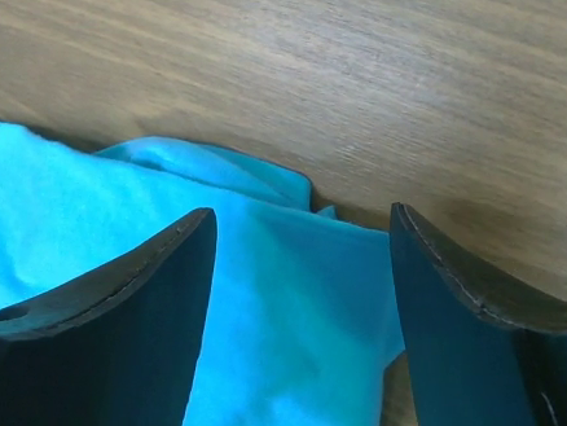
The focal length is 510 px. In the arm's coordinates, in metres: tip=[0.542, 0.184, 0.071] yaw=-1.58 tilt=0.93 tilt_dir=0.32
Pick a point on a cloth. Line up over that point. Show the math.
Cloth: pixel (11, 213)
Going straight down, the gripper lands at: (343, 204)
Gap right in the picture: about -0.142 m
Gap up in the picture: about -0.006 m
Picture right, in the arm's axes = (cos(yaw), sin(yaw)) = (cos(-1.58), sin(-1.58)) = (-0.009, -1.000)
Picture up, in the arm's axes = (-sin(yaw), cos(yaw)) = (1.000, -0.009)
Move = gap right * picture right + gap up * picture up = -0.142 * (-0.009, -1.000) + (-0.006) * (1.000, -0.009) = (-0.005, 0.142) m
Target = tip + move = (0.542, 0.184) + (-0.005, 0.142) = (0.537, 0.326) m
Distance to move = sqrt((-0.005)^2 + 0.142^2) = 0.142 m
Lined up before moving (within 0.02 m)? 0.142 >= 0.02, so no
